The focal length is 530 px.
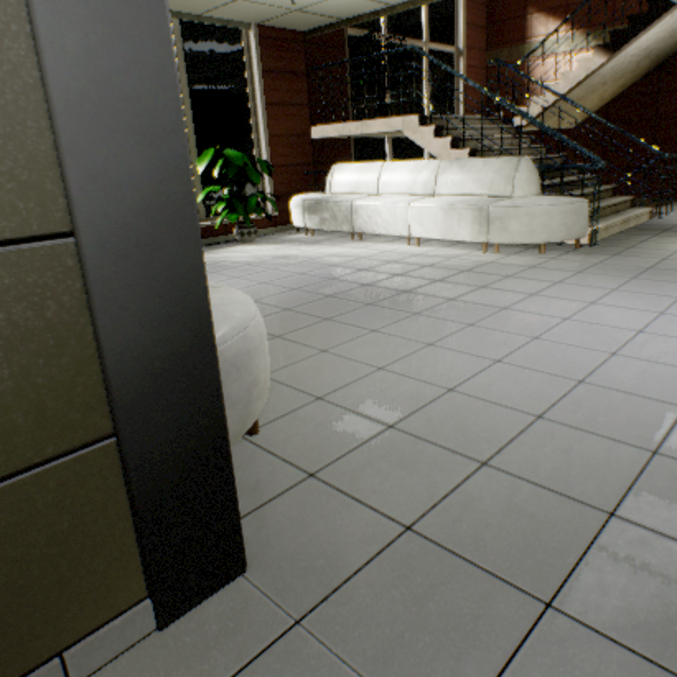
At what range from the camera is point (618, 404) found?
255 centimetres

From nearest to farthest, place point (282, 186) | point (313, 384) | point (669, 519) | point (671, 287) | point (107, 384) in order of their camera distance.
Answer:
point (107, 384) → point (669, 519) → point (313, 384) → point (671, 287) → point (282, 186)

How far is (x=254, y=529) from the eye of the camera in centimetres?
191

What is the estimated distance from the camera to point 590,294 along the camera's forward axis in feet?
14.3

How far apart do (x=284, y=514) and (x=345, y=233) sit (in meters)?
7.08

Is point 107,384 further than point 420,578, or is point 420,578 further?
point 420,578

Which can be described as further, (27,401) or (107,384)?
(107,384)

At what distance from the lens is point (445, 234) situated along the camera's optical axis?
6588mm

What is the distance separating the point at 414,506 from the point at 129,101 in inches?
62.0

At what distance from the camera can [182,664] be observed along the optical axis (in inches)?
56.8

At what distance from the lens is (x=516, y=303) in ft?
13.9

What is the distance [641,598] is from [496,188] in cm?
583

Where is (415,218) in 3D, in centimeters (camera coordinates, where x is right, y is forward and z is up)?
(104, 684, 160)

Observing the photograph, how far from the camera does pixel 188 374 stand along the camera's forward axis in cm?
144

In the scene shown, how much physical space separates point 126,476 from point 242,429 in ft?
2.72

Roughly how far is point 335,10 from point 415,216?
348 cm

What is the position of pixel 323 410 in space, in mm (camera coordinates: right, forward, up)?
(-68, 2719, -361)

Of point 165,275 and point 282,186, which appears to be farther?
point 282,186

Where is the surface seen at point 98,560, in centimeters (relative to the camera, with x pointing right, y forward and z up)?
(-60, 140, -56)

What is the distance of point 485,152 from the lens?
753 centimetres

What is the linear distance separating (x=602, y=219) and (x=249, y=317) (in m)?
6.49

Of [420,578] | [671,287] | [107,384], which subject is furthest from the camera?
[671,287]

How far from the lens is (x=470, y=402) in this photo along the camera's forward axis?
268 cm
